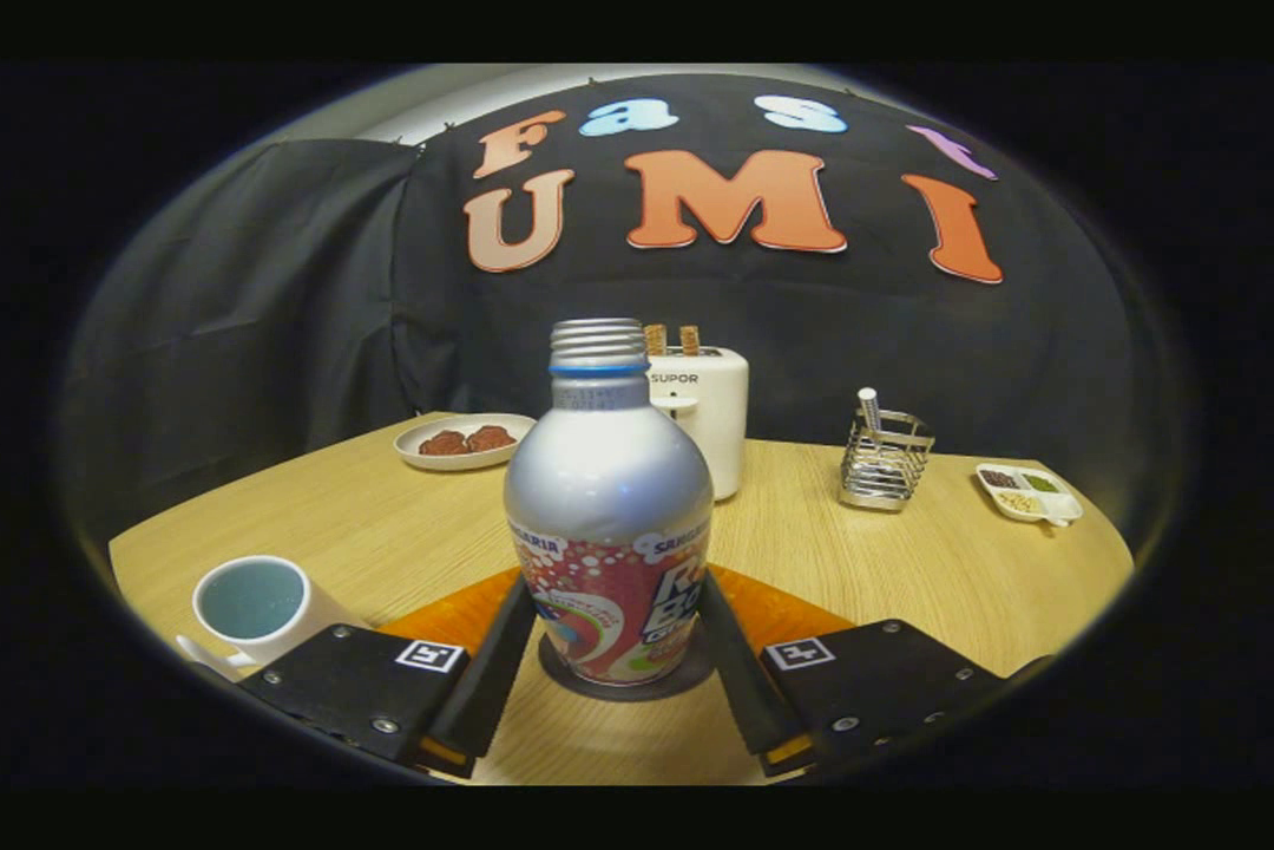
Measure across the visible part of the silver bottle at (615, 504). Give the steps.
Real span ≈ 6.0 cm
Endpoints: (505, 504), (711, 504)
Apparent span = 711 - 505 = 206 px
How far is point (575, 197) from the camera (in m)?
0.59
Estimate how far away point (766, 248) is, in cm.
51.3
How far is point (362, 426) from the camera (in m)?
0.81
